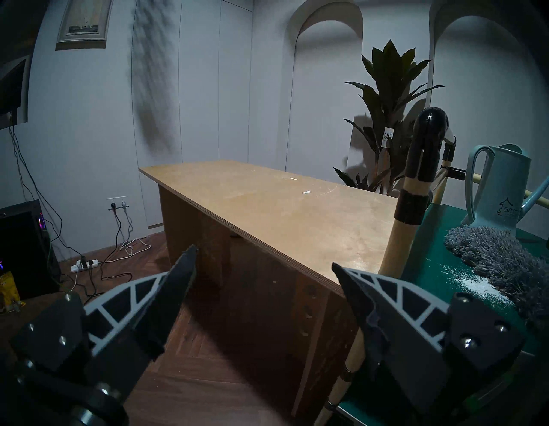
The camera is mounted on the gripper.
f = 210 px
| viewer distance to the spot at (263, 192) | 72.7 cm |
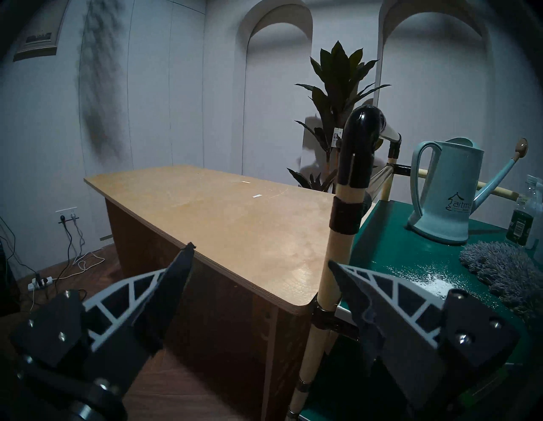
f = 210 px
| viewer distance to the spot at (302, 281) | 31.3 cm |
